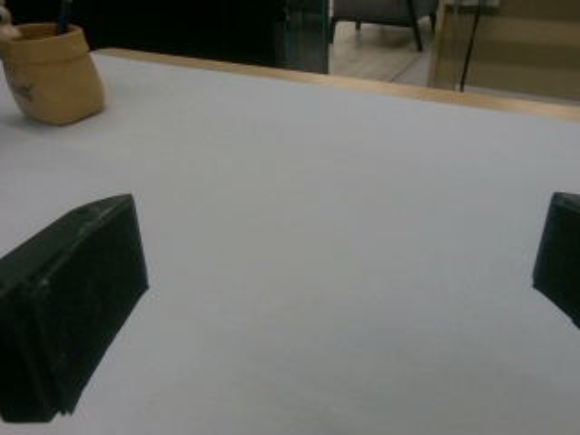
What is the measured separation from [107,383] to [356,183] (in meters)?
0.191

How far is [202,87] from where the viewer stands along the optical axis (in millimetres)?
460

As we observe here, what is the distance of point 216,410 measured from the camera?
153 mm

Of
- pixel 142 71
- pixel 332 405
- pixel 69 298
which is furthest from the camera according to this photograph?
pixel 142 71

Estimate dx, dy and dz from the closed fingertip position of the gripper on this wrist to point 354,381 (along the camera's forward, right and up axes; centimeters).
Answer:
(4.6, 1.1, -5.8)

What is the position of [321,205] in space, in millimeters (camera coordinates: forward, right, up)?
(259, 21, 8)

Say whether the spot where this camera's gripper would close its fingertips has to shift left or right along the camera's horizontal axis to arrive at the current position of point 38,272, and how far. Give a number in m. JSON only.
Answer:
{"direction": "left", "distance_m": 0.053}

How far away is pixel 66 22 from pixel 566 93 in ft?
4.856

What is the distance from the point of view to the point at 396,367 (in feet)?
0.529

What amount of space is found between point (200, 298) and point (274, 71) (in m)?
0.442

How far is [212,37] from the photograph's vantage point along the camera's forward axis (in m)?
1.396

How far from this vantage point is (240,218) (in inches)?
9.99

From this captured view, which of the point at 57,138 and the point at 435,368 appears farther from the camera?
the point at 57,138

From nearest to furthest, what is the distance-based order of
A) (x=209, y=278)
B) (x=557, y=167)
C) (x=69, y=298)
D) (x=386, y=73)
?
(x=69, y=298) < (x=209, y=278) < (x=557, y=167) < (x=386, y=73)

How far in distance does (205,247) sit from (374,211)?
0.107m

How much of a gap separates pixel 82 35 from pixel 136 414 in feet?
1.151

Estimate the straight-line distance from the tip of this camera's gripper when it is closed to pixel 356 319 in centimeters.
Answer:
8.3

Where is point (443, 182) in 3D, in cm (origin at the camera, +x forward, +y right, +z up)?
(27.3, 10.9, 2.5)

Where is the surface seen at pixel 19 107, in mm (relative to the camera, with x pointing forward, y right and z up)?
(437, -291, 118)

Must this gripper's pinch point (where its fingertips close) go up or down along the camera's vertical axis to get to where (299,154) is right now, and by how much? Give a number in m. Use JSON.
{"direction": "up", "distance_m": 0.059}

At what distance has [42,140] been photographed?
1.205 feet

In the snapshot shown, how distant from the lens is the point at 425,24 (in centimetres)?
355.6

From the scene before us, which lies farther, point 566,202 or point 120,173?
point 120,173

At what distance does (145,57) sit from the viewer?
656 mm

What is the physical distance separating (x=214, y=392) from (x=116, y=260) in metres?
0.101

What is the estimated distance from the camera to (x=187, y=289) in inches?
8.15

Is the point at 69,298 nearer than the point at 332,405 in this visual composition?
Yes
